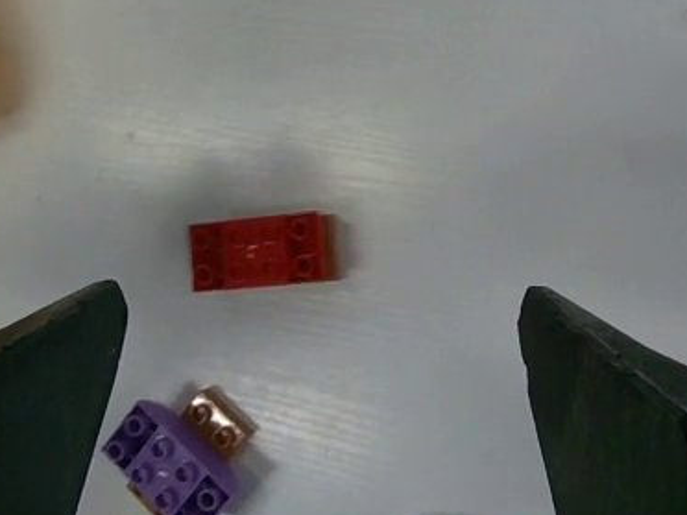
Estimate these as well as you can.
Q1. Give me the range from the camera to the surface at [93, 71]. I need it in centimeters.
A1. 38

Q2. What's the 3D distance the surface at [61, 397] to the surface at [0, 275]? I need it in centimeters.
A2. 31

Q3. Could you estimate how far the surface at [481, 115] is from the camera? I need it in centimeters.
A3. 33

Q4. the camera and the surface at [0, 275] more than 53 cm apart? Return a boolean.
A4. False

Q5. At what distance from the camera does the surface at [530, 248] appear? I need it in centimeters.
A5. 32

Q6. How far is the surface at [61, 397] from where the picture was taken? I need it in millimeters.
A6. 121

